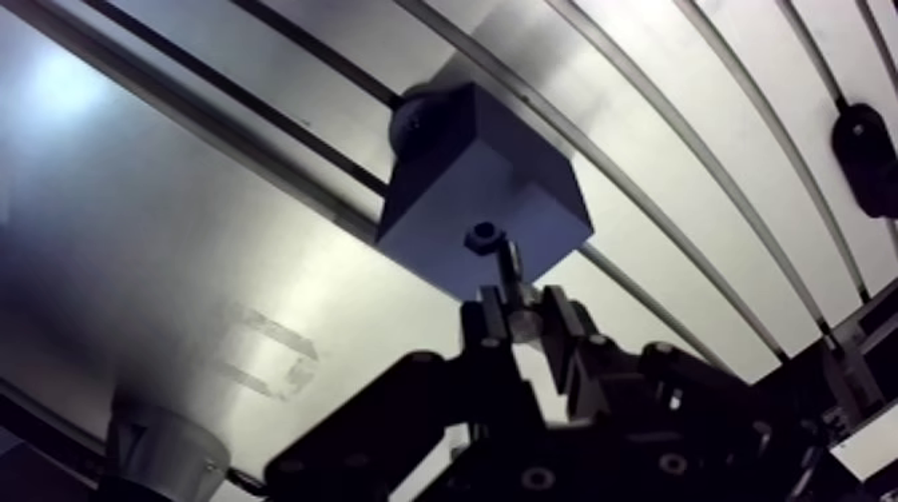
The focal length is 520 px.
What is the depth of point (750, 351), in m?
0.383
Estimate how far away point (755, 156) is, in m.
0.271
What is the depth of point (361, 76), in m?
0.267
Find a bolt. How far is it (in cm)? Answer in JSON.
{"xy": [511, 274], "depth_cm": 18.8}
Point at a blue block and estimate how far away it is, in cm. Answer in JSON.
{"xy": [468, 160], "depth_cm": 21.2}
